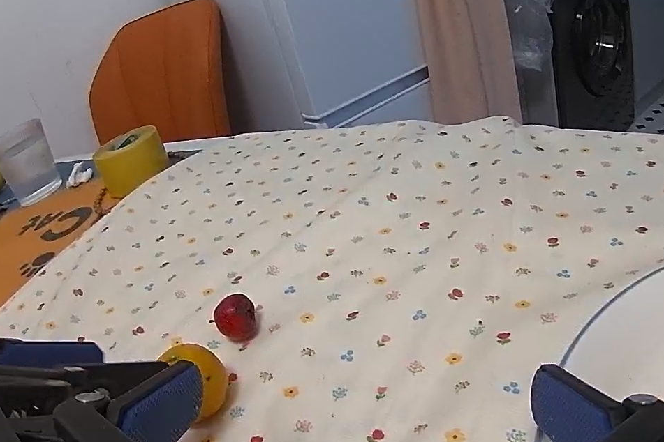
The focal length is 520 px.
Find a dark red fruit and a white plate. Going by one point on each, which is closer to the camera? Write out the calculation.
Dark red fruit: at (235, 315), depth: about 27.3 cm
White plate: at (662, 334), depth: about 18.3 cm
Compare the depths: 18.3 < 27.3
Closer to the camera: white plate
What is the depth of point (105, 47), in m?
1.16
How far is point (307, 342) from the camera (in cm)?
26.7
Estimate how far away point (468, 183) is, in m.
0.37
